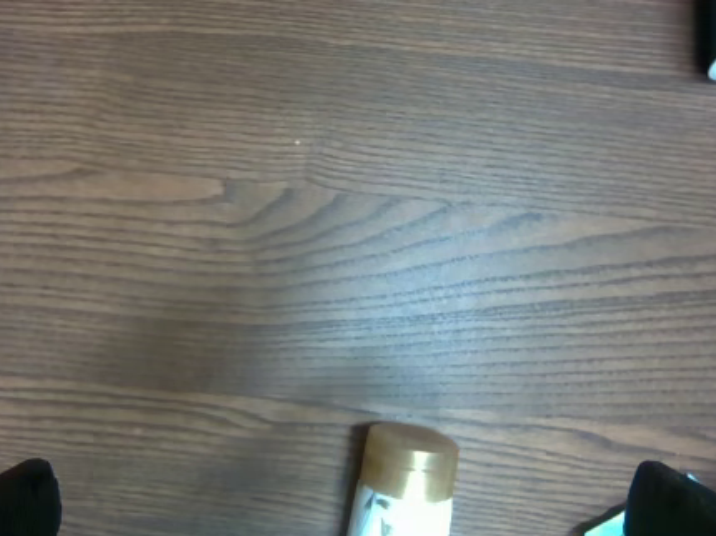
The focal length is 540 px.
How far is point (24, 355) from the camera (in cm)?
30.1
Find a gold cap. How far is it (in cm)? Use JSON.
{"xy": [408, 455], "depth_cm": 26.0}
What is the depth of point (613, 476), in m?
0.31
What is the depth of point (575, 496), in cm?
30.8
